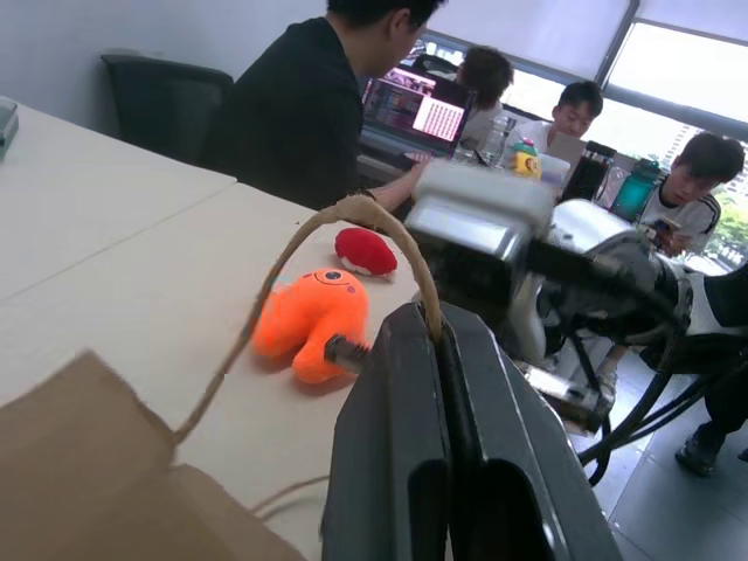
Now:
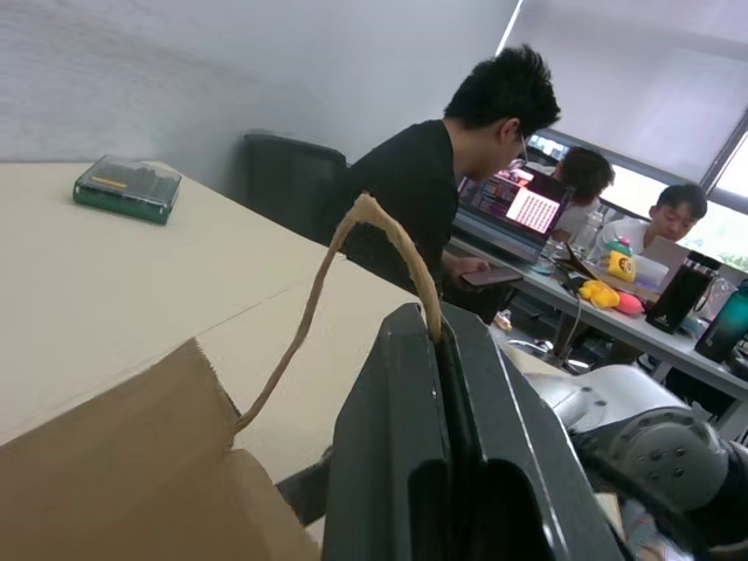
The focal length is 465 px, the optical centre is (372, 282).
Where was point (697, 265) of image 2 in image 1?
[594, 155]
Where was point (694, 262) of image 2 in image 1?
[592, 152]
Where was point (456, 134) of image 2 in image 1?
[344, 35]
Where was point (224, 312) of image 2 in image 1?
[88, 252]
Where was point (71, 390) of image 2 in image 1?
out of view
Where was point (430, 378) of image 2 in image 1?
on the gripper
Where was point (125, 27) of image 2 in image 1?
out of view
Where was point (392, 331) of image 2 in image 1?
on the gripper
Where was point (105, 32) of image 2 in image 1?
out of view
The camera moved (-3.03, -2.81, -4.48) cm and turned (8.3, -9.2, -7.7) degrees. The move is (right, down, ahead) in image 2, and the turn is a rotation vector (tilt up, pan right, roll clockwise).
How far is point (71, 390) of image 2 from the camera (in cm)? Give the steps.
Same point in image 1: out of view, so can't triangulate
Depth ≈ 35.6 cm
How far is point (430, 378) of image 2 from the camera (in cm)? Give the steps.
Same point in image 1: it moves with the camera, so can't triangulate
Depth ≈ 6.6 cm
